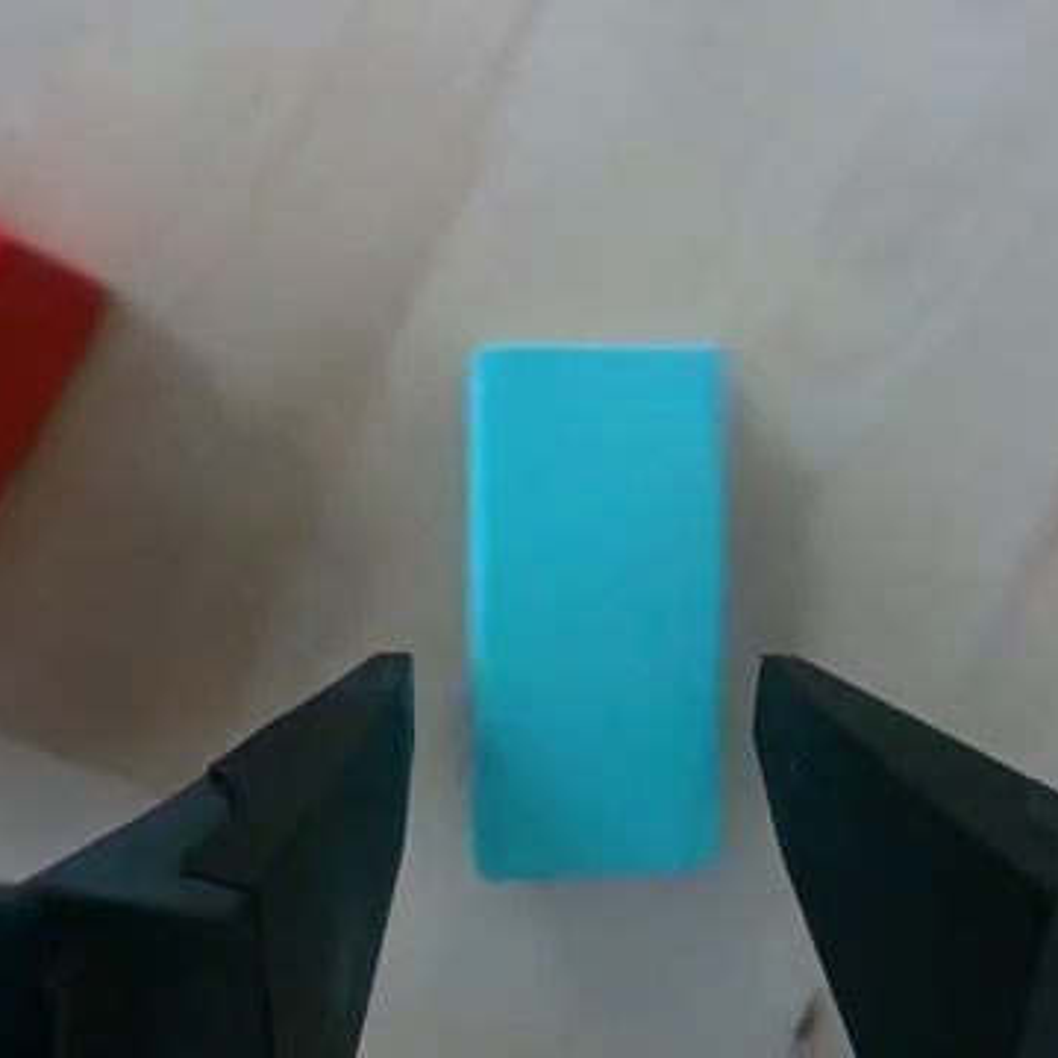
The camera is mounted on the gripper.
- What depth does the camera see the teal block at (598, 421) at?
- 10.3 cm or so.
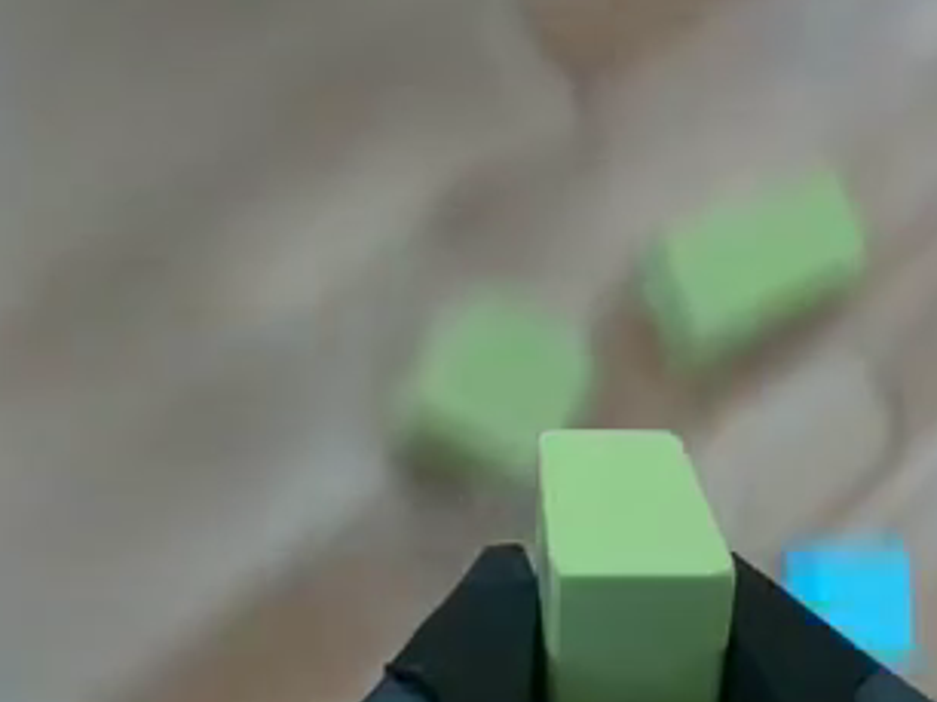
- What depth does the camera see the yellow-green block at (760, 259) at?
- 25.3 cm or so.
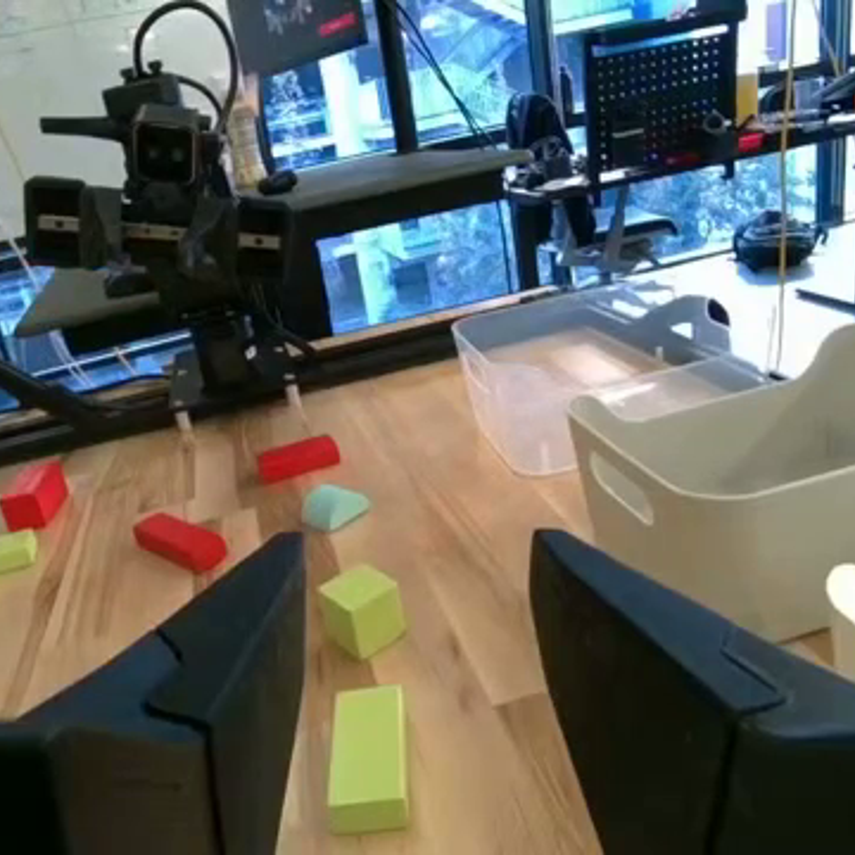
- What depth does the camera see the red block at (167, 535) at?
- 50.7 cm or so.
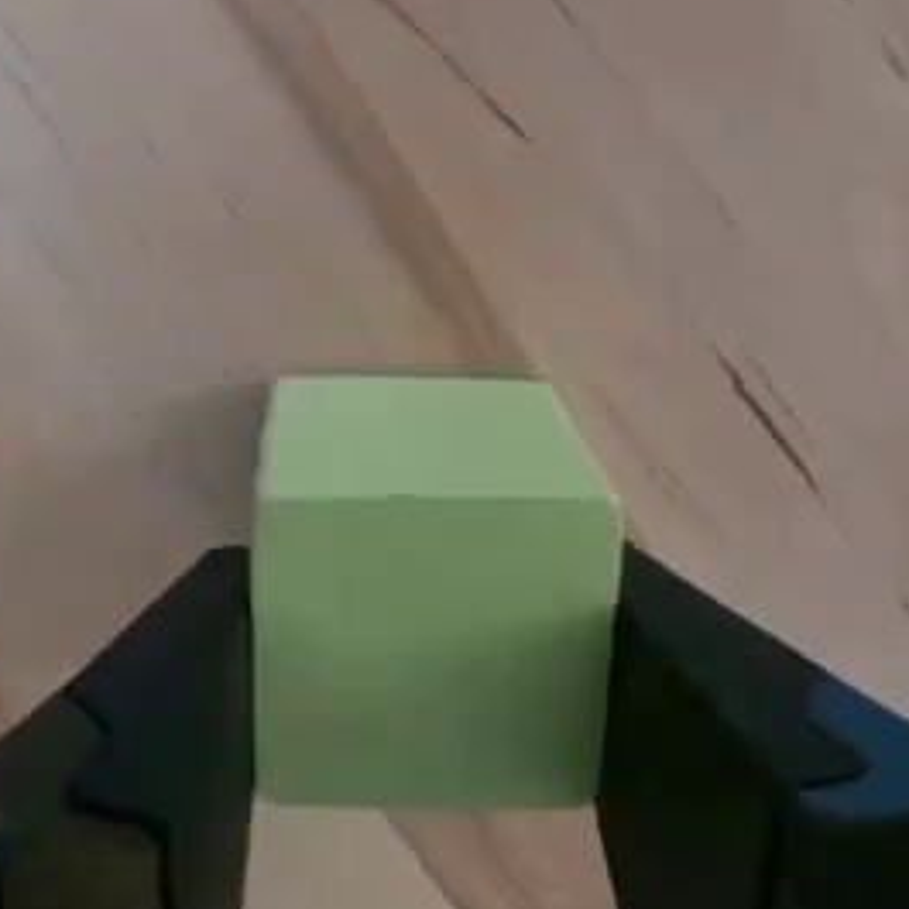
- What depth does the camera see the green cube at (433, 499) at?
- 8.9 cm or so.
